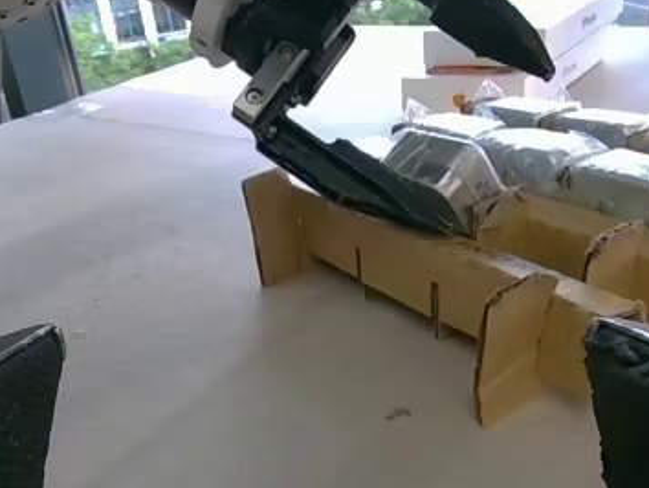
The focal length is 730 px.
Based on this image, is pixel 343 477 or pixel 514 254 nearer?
pixel 343 477

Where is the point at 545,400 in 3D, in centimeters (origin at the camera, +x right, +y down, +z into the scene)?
(6.9, 4.9, 23.4)

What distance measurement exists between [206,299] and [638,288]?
16.9 cm

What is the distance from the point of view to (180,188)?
443 mm

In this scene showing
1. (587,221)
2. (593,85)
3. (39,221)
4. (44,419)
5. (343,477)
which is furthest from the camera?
(593,85)

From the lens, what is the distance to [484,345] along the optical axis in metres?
0.220

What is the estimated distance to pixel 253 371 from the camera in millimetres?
264

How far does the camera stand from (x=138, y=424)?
24.2 cm

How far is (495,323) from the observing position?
0.220m

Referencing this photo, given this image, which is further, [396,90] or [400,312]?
[396,90]

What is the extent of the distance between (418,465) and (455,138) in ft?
0.429

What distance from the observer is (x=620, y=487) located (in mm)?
91

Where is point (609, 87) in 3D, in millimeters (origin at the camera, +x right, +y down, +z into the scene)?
(192, -106, 521)

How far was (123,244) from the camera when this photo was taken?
37.7 centimetres

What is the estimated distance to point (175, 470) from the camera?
219 millimetres

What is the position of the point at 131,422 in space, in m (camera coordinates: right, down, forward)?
(-0.067, 0.062, 0.243)

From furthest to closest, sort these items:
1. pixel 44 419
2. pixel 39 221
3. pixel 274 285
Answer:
pixel 39 221, pixel 274 285, pixel 44 419

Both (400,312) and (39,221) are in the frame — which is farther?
(39,221)

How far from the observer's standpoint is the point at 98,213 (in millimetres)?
420

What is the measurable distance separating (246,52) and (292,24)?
0.065 feet

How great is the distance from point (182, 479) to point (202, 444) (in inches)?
0.64

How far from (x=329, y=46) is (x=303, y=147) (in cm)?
3.8

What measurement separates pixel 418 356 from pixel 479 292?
0.036 metres
